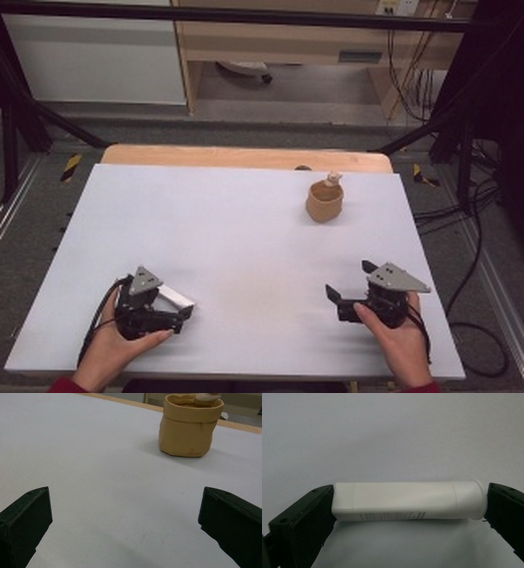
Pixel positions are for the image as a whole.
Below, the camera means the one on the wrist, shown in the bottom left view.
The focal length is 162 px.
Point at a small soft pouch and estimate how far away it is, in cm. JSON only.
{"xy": [190, 425], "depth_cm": 21.8}
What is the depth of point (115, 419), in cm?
36.1
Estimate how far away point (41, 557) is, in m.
0.144
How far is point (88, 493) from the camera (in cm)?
20.0
